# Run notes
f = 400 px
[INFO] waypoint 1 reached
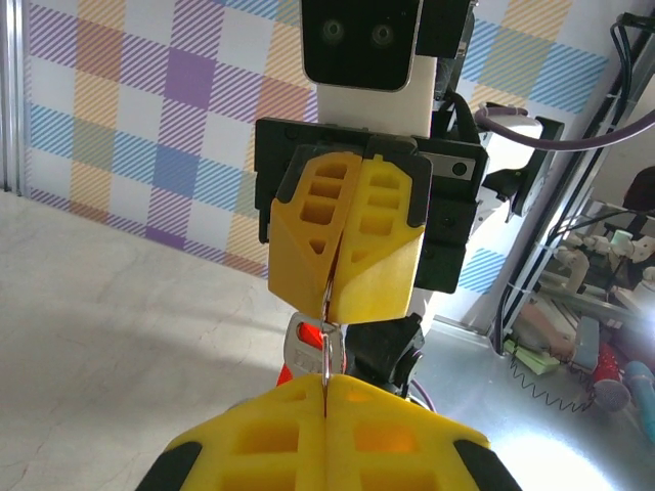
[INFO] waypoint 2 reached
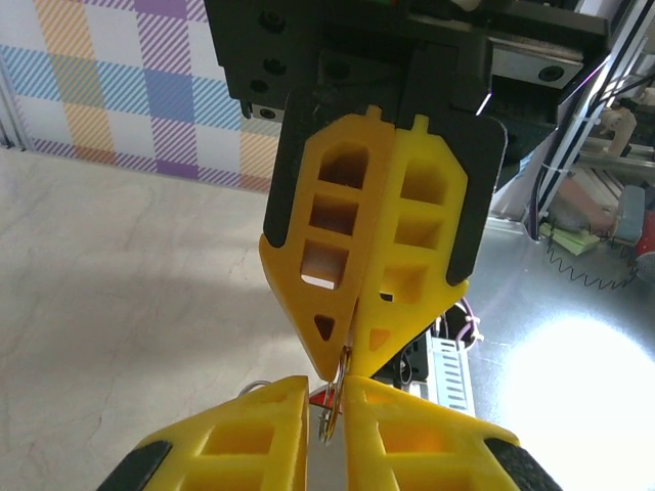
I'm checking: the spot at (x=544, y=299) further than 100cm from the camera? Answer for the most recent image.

No

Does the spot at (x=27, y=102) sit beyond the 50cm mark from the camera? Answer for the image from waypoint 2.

Yes

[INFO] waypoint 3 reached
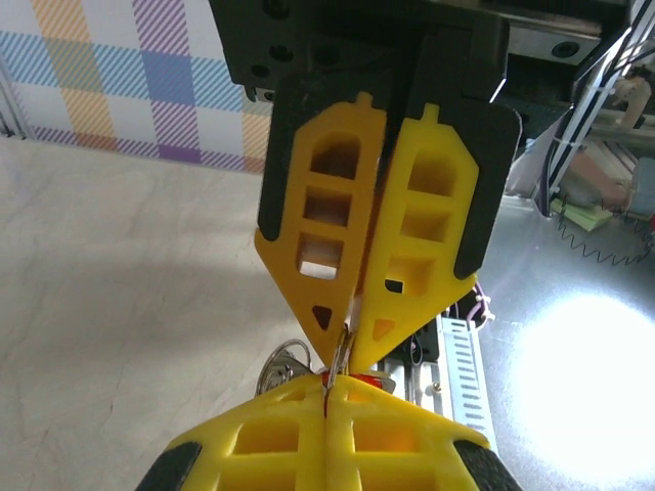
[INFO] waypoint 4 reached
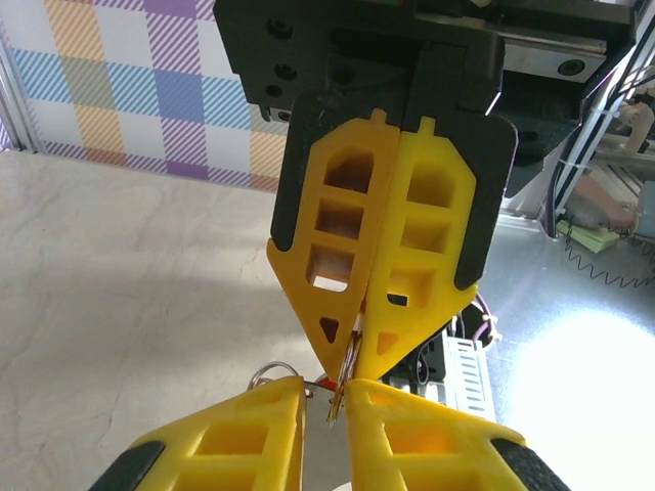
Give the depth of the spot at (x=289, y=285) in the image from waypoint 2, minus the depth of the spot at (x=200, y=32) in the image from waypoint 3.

-56.3cm

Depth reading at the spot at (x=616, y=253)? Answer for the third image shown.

About 63.0cm

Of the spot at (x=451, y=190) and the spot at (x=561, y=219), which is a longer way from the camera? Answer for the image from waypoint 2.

The spot at (x=561, y=219)

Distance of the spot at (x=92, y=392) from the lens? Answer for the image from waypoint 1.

About 42.8cm

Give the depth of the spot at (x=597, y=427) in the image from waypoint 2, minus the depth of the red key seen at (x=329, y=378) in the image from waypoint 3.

35.7cm

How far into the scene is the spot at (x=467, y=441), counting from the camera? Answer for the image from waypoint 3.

About 6.3cm

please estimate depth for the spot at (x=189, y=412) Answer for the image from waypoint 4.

About 39.1cm

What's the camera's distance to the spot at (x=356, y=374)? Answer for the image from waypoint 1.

About 47.8cm

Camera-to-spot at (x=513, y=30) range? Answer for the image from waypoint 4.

About 9.9cm

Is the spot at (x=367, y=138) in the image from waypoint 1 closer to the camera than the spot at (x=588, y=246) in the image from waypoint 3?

Yes

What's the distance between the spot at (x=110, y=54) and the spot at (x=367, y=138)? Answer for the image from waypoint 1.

About 76.1cm

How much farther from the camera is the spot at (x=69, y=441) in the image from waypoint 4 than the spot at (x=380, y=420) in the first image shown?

28.6cm

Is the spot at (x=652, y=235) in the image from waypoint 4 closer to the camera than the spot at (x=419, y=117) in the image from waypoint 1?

No

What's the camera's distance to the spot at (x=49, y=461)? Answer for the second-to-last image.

About 34.4cm

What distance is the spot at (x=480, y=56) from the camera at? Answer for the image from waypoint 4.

About 9.0cm

